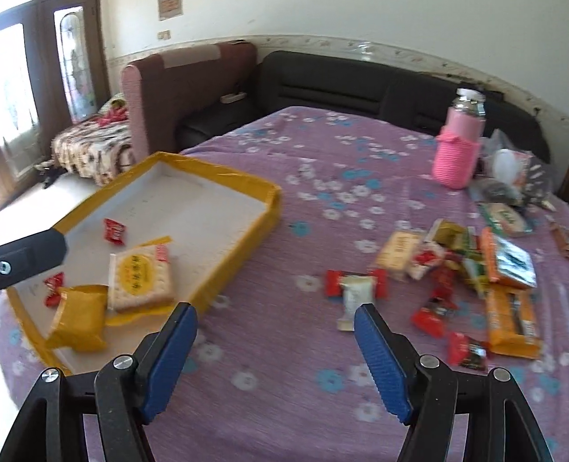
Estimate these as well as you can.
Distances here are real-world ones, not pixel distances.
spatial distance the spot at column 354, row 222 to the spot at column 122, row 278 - 11.2 inches
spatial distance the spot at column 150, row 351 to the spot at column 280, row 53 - 72.6 inches
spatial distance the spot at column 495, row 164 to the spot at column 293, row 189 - 19.3 inches
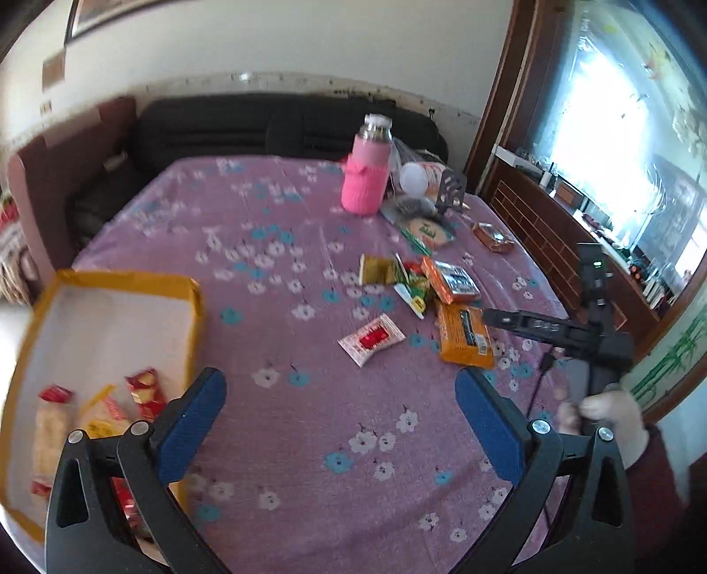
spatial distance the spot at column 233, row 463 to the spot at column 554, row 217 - 49.1 inches
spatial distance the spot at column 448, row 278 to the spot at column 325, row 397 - 8.3 inches
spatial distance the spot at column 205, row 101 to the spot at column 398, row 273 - 58.0 inches
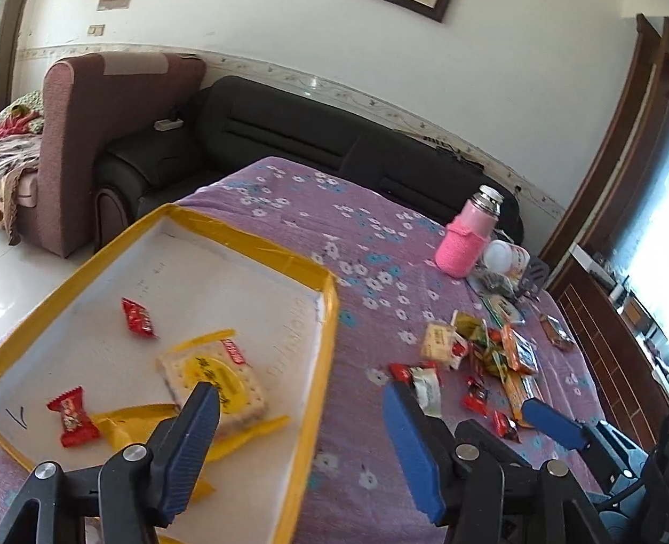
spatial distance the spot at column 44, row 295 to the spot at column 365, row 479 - 56.2 inches
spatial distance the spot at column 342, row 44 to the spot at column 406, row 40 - 13.5 inches
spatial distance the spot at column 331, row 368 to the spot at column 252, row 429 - 4.7 inches
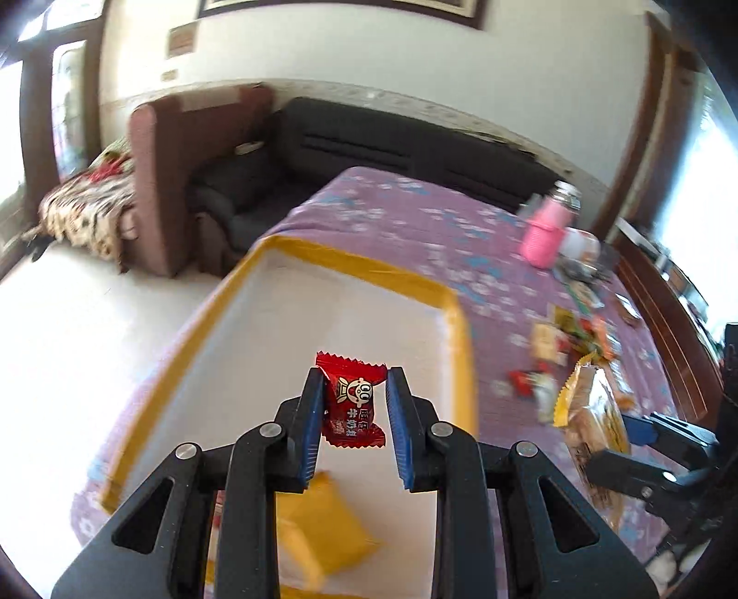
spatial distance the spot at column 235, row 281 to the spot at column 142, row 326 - 47.0 inches
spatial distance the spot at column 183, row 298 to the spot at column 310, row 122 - 45.1 inches
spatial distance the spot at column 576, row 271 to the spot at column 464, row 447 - 24.6 inches
